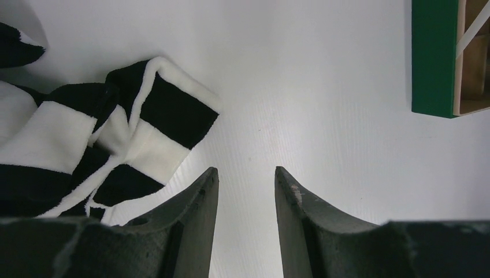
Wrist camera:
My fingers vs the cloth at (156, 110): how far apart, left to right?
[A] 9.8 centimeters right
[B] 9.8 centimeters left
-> [B]
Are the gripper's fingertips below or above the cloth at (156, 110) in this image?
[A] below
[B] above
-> [A]
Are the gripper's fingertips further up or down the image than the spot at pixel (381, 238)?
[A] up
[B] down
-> [A]
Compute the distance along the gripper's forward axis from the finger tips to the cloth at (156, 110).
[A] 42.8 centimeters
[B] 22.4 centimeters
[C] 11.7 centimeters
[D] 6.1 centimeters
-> [C]
